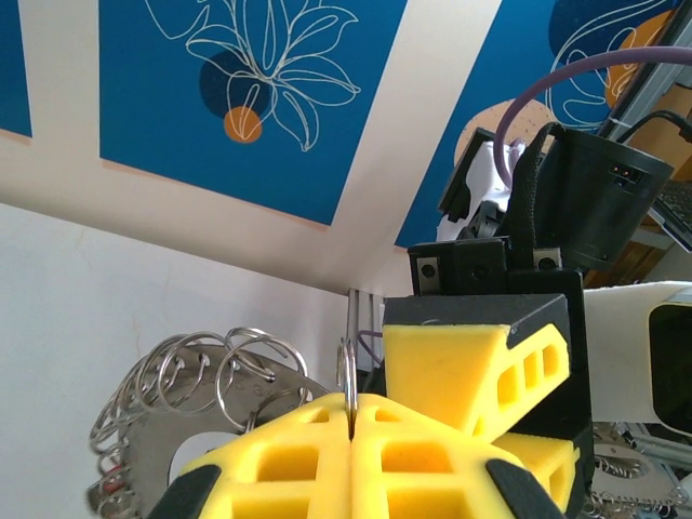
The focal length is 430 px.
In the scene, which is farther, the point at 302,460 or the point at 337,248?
the point at 337,248

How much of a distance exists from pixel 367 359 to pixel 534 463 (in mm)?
602

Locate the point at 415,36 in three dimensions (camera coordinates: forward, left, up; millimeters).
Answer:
(608, -99, 320)

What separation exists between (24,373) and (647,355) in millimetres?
636

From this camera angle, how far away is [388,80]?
643 millimetres

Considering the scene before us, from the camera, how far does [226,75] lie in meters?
0.648

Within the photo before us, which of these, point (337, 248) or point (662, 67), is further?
point (337, 248)

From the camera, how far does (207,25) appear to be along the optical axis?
611 millimetres

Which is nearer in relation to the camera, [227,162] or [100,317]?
[100,317]

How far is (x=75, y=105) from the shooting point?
0.681 m

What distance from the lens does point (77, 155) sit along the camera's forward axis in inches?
28.64

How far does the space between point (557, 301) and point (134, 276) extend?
71.5 centimetres

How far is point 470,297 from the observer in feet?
0.439

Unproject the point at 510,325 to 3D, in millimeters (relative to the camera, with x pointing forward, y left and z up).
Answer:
(106, -41, -17)

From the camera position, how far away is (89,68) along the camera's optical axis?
2.133ft

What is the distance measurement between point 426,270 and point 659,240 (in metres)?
0.798

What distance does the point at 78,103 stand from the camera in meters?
0.680
